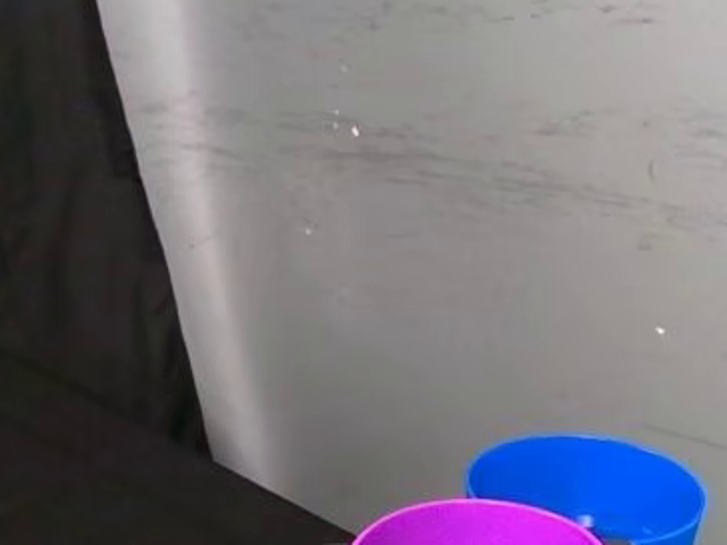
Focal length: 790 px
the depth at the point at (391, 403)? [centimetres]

I'd say 86.4 centimetres.

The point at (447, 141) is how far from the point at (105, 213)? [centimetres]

Looks like 41.4 centimetres.

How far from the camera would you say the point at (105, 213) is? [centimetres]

I'd estimate 89.9 centimetres.

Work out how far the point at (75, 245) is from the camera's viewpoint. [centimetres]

Somewhere near 89.3 centimetres.

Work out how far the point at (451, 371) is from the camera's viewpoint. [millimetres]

786 millimetres.

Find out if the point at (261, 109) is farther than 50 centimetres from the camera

Yes

